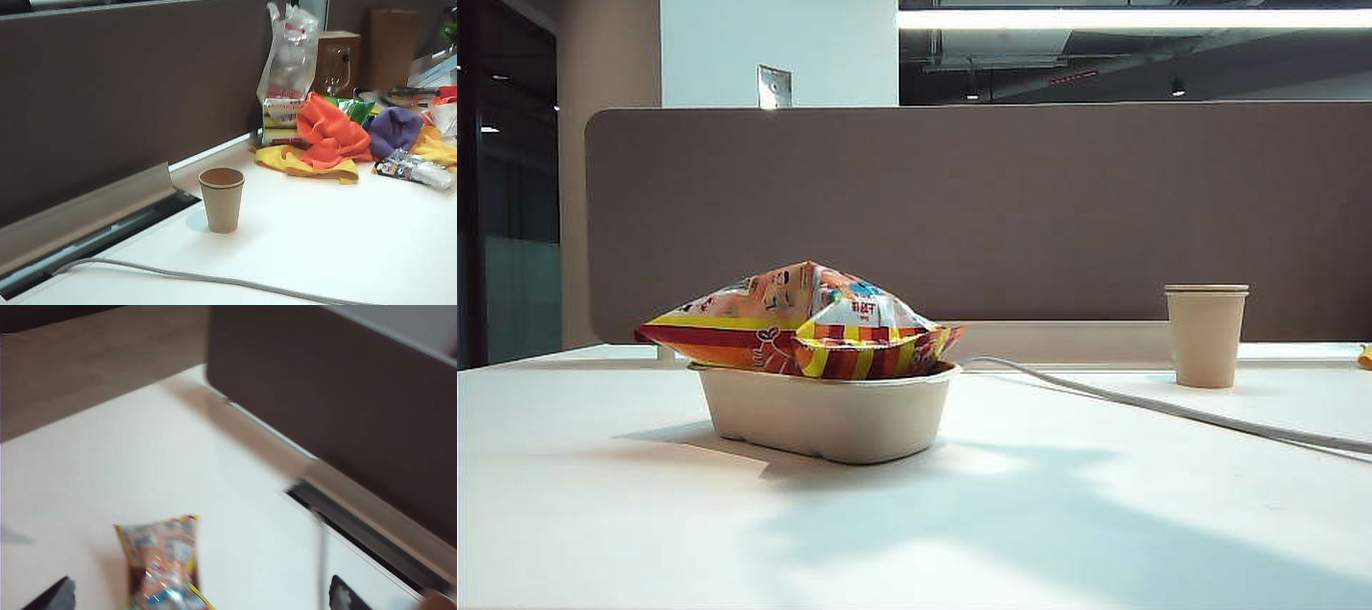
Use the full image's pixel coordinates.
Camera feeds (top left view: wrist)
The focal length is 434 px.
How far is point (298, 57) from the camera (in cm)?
102.9
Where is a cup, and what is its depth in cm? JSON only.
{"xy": [222, 200], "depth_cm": 72.7}
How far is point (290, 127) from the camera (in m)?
1.017
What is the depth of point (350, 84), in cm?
114.2
